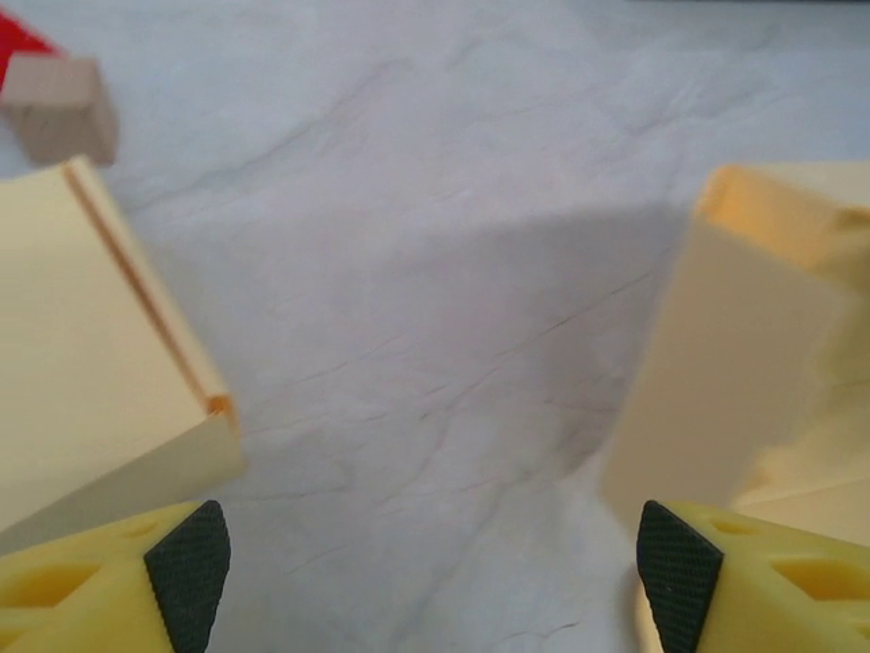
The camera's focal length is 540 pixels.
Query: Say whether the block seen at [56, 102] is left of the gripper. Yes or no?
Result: yes
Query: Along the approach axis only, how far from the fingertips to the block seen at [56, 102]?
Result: about 5.7 in
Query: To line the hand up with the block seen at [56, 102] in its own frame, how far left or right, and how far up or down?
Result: left 5.4 in / up 2.4 in
